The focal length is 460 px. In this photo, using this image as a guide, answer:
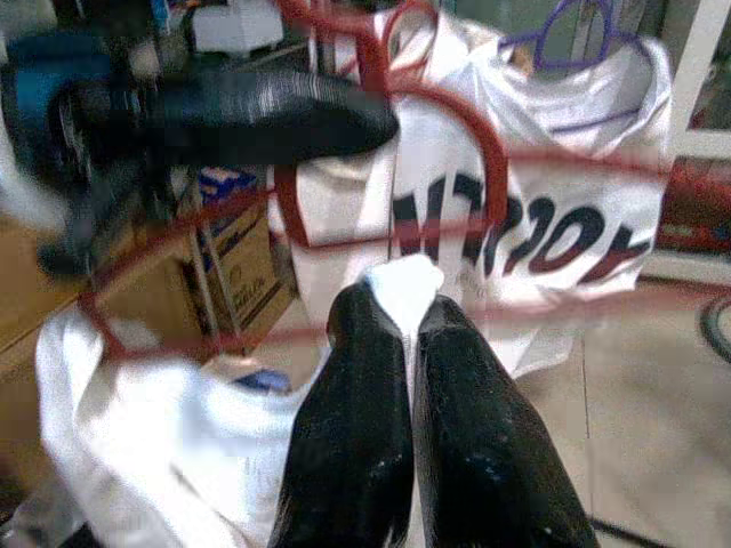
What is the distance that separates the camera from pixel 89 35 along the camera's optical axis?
12.9 centimetres

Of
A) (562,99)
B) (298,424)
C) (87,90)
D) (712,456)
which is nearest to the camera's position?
(298,424)

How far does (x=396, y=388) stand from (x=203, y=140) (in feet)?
0.318

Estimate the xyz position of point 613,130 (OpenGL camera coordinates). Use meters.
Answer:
(0.243, 0.136, -0.450)

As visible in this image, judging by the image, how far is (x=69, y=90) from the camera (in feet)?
0.409

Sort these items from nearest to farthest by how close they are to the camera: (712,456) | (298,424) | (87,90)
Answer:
1. (298,424)
2. (87,90)
3. (712,456)

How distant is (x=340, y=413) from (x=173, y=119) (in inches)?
4.04

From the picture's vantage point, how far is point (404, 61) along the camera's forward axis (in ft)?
1.499

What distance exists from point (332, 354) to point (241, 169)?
86mm

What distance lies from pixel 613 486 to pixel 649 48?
2.550ft

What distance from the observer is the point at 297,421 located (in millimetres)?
65

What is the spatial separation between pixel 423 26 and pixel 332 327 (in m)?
0.449

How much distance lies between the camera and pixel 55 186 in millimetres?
132

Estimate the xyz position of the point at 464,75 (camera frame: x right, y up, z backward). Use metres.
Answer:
(0.083, 0.164, -0.388)

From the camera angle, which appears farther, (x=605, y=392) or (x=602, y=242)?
(x=605, y=392)

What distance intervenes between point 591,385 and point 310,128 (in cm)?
106.6

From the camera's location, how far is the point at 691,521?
81.7 centimetres

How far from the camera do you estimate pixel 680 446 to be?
2.963ft

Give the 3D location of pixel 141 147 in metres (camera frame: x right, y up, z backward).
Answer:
(-0.064, 0.035, -0.131)

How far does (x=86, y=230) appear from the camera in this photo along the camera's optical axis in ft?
0.405

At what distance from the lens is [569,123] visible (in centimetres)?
43.9

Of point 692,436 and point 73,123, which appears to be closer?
point 73,123

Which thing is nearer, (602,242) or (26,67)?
(26,67)
